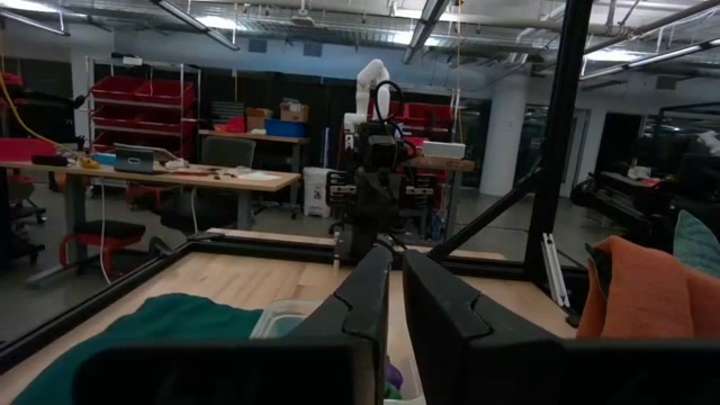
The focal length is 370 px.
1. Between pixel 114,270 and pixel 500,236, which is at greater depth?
pixel 500,236
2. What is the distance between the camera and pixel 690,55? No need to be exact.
approx. 15 ft
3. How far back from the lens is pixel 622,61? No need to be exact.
approx. 15 ft
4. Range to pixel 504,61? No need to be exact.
approx. 17 ft
